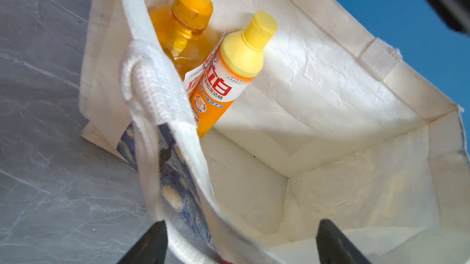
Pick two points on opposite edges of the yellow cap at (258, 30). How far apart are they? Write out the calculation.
Real size ≈ 2.6 cm
Opposite edges: (249, 23), (270, 38)
Apparent size = √((270 − 249)² + (38 − 23)²) = 26 px
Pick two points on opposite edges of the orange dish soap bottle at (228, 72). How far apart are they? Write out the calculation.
Real size ≈ 4.9 cm
Opposite edges: (211, 62), (248, 84)
Apparent size = √((248 − 211)² + (84 − 62)²) = 43 px
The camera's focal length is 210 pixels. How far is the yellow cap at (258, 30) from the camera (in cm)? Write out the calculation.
Distance from the camera = focal length × real size ÷ apparent size = 210 × 2.6 ÷ 26 = 21.0 cm
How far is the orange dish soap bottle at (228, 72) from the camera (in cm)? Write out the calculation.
Distance from the camera = focal length × real size ÷ apparent size = 210 × 4.9 ÷ 43 = 23.9 cm
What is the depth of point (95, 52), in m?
0.174
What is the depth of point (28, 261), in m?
0.217
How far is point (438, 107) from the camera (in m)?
0.244
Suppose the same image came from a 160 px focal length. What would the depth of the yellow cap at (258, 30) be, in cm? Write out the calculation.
Distance from the camera = focal length × real size ÷ apparent size = 160 × 2.6 ÷ 26 = 16.0 cm
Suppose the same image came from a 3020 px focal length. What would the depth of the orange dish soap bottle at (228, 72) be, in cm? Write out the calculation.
Distance from the camera = focal length × real size ÷ apparent size = 3020 × 4.9 ÷ 43 = 344.1 cm
